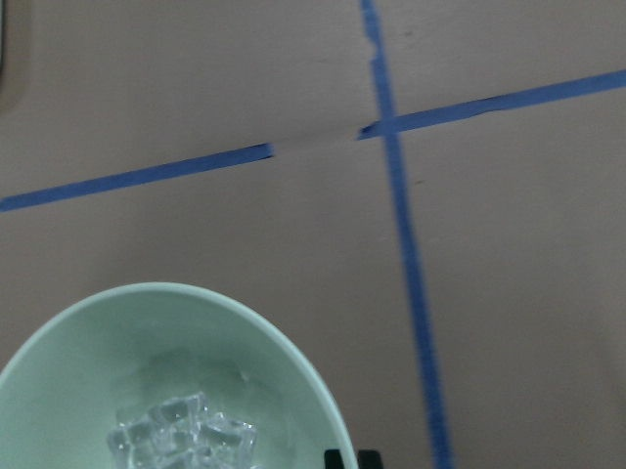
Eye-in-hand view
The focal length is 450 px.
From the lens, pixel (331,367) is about 25.1 cm away.
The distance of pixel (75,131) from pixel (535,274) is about 30.0 cm.
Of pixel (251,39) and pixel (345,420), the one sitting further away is pixel (251,39).
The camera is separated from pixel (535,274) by 24.4 cm.
